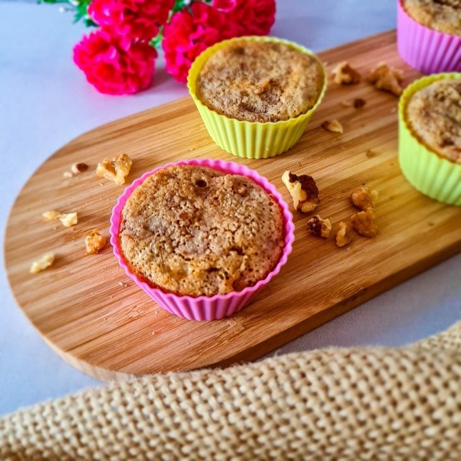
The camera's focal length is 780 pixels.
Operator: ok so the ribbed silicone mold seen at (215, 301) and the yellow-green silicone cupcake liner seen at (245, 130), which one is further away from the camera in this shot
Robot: the yellow-green silicone cupcake liner
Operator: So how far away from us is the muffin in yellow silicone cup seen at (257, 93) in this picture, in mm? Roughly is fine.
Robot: 364mm
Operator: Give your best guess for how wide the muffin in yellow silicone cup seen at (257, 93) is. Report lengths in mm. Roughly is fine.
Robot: 62mm
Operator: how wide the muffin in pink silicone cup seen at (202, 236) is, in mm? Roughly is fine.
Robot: 73mm
